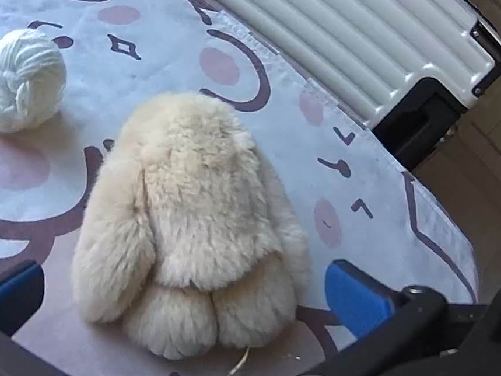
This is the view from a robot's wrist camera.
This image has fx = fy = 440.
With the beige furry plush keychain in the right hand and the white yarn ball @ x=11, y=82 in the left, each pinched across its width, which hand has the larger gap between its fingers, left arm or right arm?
right arm
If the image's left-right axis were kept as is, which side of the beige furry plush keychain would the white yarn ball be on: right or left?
left
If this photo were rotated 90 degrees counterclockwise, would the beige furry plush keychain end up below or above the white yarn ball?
above
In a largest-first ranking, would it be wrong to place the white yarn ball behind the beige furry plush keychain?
no
